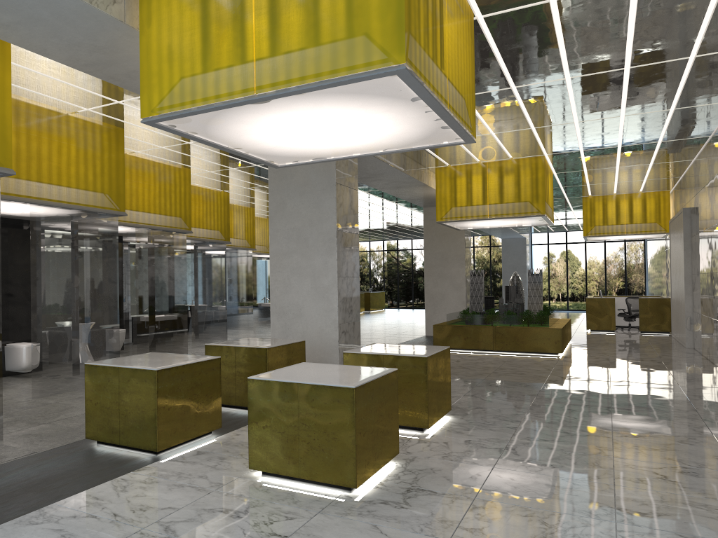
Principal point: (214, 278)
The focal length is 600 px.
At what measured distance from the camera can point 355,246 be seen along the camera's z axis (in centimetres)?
1364

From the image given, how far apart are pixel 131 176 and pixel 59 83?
5825mm

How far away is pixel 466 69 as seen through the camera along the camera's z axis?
7704 millimetres

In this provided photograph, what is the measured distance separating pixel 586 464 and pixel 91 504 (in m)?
5.87

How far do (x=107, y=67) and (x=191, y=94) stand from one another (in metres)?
2.57

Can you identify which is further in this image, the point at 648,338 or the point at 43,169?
the point at 648,338

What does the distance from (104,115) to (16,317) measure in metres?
5.65

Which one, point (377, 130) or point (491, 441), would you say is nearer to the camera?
point (377, 130)

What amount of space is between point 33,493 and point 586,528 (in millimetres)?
5384

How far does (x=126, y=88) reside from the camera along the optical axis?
952 cm

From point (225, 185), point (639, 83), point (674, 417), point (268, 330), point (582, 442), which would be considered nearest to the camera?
point (582, 442)

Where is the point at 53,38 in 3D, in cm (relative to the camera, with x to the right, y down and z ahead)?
(-201, -303, 756)

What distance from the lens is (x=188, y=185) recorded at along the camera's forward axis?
741 inches

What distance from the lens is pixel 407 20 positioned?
5373 millimetres

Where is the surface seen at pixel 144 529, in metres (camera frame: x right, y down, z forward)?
(-0.63, 2.29, 5.43)

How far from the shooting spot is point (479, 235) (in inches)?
1841

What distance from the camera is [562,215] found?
33.4 meters

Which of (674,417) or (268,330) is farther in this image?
(268,330)

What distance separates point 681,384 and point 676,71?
650 cm

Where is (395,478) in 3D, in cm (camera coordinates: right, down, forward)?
(206, 227, 680)

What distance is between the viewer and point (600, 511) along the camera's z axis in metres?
5.75

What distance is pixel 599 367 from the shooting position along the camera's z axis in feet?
50.3

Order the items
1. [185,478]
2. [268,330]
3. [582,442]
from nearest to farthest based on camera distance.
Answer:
[185,478]
[582,442]
[268,330]
